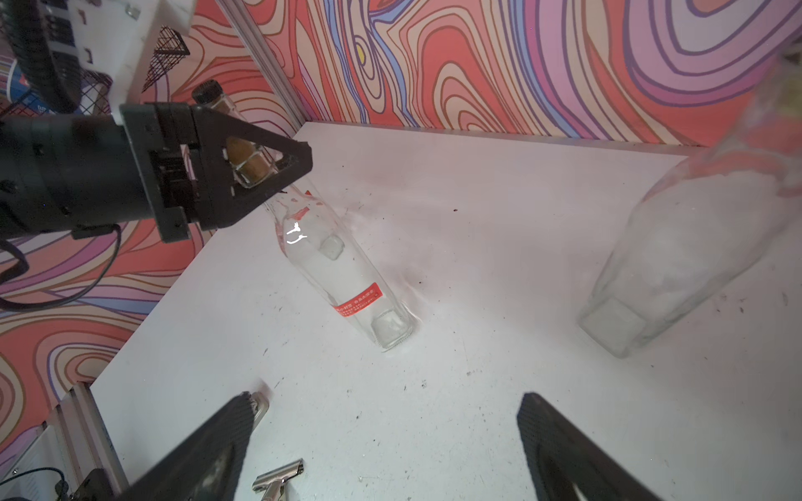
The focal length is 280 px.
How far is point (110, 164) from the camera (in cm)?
15.3
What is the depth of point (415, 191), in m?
0.498
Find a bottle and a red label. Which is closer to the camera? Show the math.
Bottle: pixel (708, 218), depth ≈ 14.1 cm
Red label: pixel (349, 308), depth ≈ 29.5 cm
Comparison: 14.1 < 29.5
Closer to the camera: bottle
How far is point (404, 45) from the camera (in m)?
0.493
